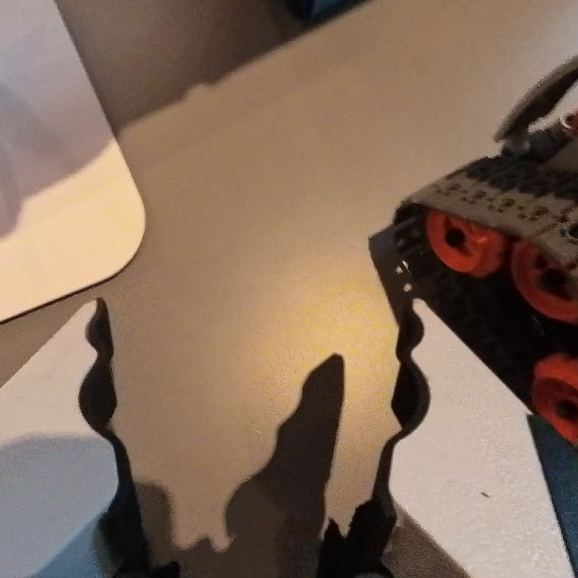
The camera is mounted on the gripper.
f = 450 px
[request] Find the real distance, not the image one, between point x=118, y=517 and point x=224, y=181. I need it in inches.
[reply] My estimate is 7.0 in.
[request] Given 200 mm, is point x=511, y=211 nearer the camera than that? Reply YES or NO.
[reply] YES
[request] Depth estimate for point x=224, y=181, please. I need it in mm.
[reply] The camera is 219 mm from point x=224, y=181.
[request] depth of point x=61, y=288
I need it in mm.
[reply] I'd estimate 192 mm.
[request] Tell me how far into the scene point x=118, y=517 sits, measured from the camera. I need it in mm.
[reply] The depth is 64 mm.
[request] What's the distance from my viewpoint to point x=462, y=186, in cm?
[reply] 17.9 cm, roughly.
